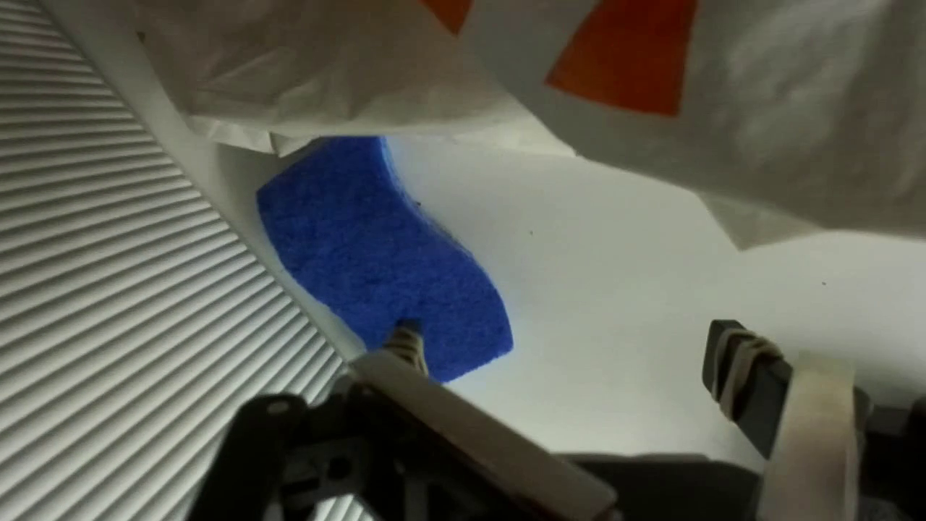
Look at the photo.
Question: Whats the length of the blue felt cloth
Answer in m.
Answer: Roughly 0.114 metres at its longest.

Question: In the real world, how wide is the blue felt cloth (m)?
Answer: I'd estimate 0.058 metres.

